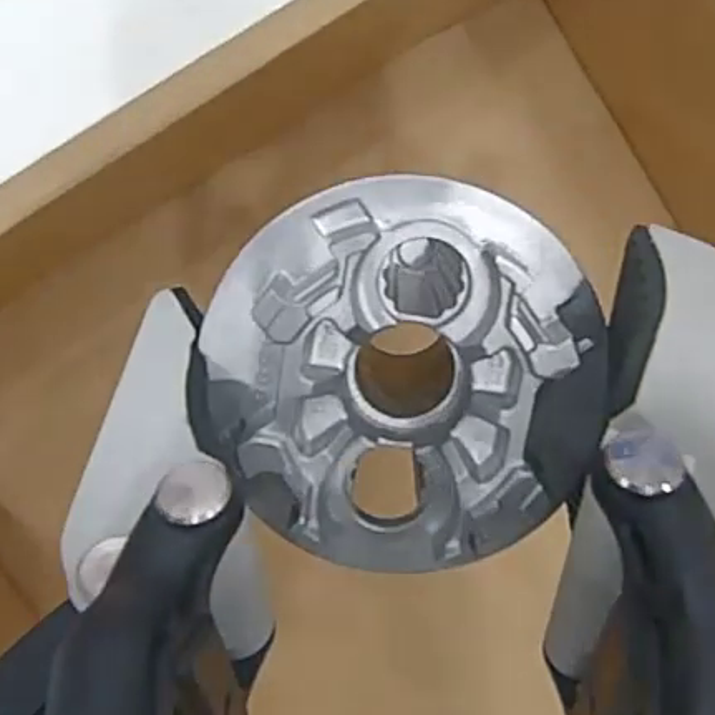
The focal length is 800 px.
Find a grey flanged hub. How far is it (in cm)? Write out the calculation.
Position in the image: (398, 395)
Endpoints: (384, 570), (417, 176)
Apparent size = √((417 - 384)² + (570 - 176)²) = 395 px
Real size ≈ 5.8 cm
Distance from the camera = focal length × real size / apparent size = 800 × 5.8 / 395 = 11.7 cm
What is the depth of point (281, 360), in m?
0.115
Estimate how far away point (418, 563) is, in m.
0.118
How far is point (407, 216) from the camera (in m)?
0.114
